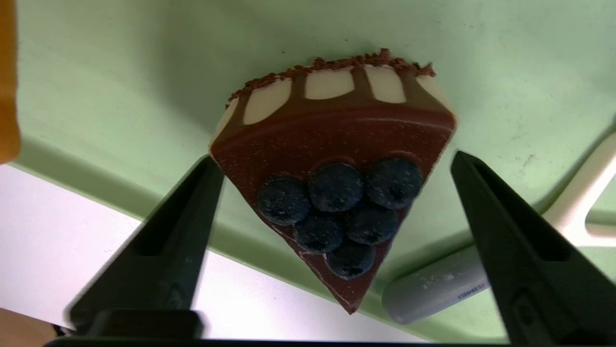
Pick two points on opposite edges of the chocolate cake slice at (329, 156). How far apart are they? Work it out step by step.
Physical size ≈ 6.5 cm
Endpoints: (230, 102), (412, 201)
Apparent size = √((412 − 230)² + (201 − 102)²) = 207 px
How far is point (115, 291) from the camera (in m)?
0.065
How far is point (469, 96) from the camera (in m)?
0.123
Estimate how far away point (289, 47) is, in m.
0.115
